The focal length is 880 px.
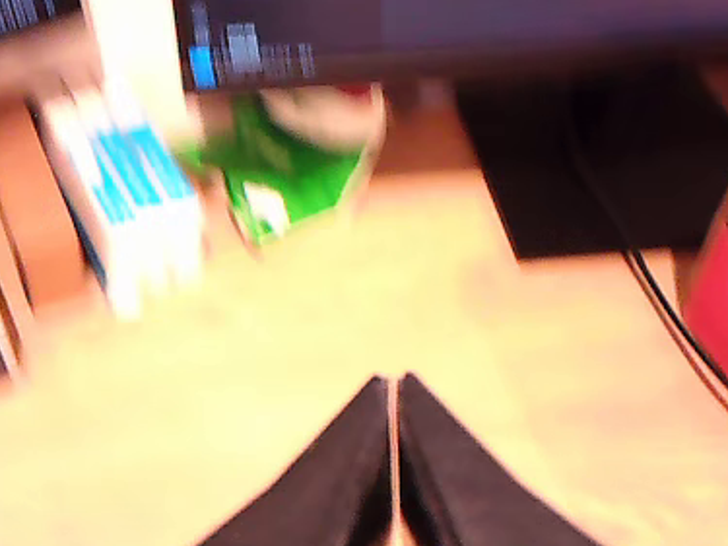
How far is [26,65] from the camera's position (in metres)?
0.544

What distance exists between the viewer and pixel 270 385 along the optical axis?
459mm

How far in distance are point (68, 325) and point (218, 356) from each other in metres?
0.087

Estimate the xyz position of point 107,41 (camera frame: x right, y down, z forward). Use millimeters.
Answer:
(-161, -145, 545)

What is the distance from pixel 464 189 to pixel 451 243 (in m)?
0.053

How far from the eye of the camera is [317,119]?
1.818 feet

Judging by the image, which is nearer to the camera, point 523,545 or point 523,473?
point 523,545

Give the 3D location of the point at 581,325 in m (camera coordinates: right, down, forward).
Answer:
(0.121, 0.029, 0.490)

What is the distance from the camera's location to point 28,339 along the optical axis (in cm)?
47.9

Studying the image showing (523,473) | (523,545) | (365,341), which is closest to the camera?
(523,545)

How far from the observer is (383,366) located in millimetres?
469

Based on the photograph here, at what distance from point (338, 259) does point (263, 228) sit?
0.049 meters

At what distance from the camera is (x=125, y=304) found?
0.493 meters

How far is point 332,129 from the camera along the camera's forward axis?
1.800 ft

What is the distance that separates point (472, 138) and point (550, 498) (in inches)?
10.57

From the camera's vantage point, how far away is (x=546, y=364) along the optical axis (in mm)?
471

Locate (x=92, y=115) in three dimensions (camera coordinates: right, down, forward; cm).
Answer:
(-16.7, -9.7, 53.6)

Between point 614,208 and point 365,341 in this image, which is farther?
point 614,208

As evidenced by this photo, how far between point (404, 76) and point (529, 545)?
1.302 ft

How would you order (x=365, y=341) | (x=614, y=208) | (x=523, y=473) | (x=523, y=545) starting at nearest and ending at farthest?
(x=523, y=545) < (x=523, y=473) < (x=365, y=341) < (x=614, y=208)

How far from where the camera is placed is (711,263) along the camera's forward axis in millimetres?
451

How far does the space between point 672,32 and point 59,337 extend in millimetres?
366
